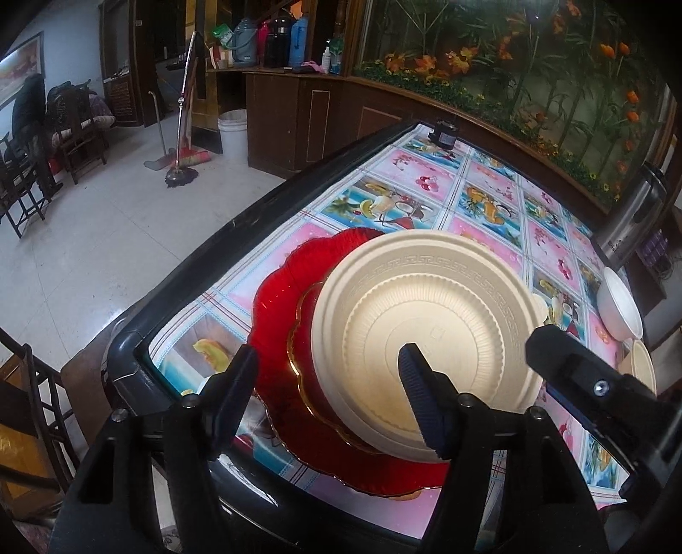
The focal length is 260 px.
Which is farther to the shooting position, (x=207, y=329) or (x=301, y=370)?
(x=207, y=329)

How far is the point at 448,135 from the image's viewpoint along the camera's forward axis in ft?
1.624

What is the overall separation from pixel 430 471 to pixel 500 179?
0.603 meters

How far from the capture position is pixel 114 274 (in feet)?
3.456

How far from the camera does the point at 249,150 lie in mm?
1638

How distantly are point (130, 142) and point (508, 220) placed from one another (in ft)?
11.235

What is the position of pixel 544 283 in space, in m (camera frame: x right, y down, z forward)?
(0.313, 0.006, 0.285)

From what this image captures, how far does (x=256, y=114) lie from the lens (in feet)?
4.584

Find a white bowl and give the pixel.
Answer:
(618, 307)

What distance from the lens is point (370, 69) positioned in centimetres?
108.5

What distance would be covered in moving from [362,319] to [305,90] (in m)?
1.467

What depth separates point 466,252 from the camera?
0.166 m

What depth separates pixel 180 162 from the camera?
1663 millimetres

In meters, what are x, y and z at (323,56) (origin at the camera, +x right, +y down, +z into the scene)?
(-0.023, -1.255, 1.089)

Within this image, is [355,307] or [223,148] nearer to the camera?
[355,307]

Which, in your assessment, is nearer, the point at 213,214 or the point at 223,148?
the point at 213,214

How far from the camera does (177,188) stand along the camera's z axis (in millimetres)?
1527

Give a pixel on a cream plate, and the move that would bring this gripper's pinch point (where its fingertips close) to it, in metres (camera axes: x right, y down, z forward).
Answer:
[431, 315], offset (0.078, -0.007, 0.056)

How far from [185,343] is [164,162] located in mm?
2236
